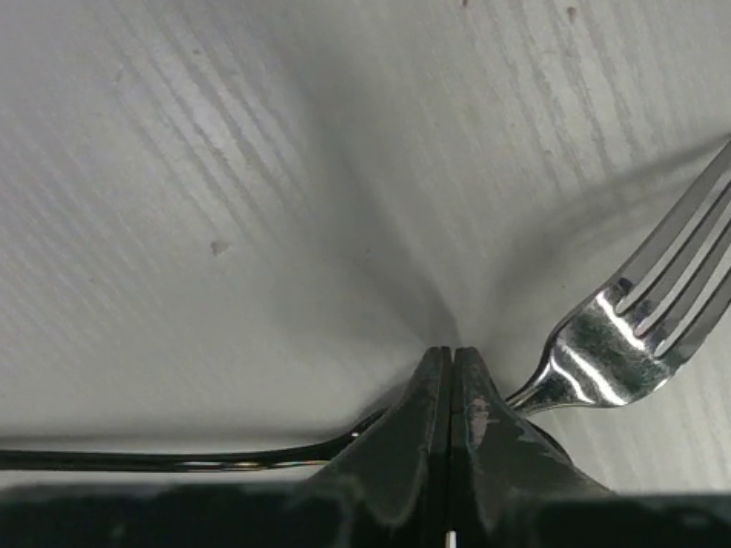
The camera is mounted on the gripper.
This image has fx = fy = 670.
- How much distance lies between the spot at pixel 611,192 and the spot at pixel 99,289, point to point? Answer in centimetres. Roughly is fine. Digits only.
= 11
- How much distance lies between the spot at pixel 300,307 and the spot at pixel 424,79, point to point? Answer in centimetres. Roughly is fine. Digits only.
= 6
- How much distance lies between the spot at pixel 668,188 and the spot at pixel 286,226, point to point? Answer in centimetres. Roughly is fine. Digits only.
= 8
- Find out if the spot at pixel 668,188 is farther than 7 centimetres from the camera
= Yes.
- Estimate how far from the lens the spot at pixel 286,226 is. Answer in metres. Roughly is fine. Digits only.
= 0.14
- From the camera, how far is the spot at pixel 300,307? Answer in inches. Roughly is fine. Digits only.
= 6
